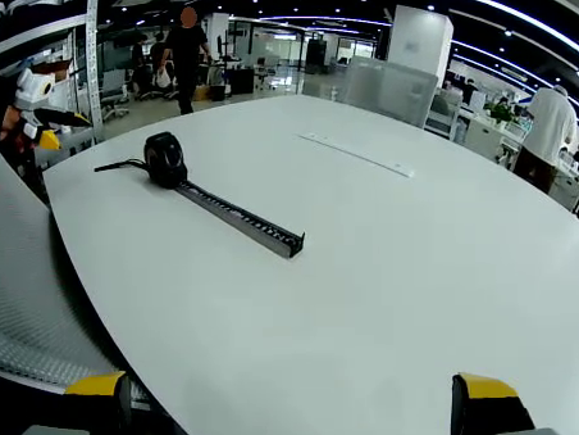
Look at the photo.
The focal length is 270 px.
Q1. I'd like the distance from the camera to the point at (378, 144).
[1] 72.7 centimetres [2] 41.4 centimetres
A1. [1] 72.7 centimetres

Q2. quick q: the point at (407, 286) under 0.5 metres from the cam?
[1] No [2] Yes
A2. [2] Yes

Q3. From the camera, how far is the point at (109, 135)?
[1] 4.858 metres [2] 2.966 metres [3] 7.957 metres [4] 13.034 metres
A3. [2] 2.966 metres

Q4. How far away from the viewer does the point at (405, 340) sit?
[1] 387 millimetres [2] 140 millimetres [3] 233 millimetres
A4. [3] 233 millimetres

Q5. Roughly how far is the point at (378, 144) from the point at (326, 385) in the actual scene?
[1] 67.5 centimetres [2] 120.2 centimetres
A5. [1] 67.5 centimetres

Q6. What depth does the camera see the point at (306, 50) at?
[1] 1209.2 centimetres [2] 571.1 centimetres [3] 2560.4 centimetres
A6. [2] 571.1 centimetres

